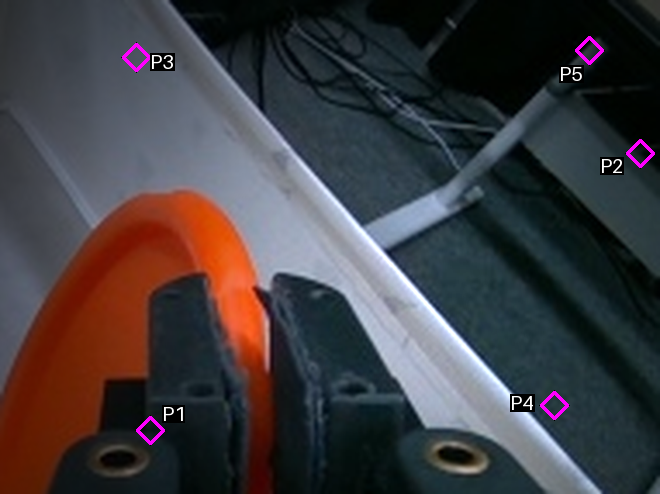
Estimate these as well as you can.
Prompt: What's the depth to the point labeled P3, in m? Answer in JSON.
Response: {"estimate_m": 0.43}

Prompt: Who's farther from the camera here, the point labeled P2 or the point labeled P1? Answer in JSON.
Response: {"estimate": "point labeled P2"}

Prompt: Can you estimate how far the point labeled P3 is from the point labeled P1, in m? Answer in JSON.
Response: {"estimate_m": 0.39}

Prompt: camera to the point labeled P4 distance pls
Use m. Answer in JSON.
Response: {"estimate_m": 1.64}

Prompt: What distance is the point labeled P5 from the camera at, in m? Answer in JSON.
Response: {"estimate_m": 1.56}

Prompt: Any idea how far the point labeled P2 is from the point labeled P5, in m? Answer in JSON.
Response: {"estimate_m": 0.23}

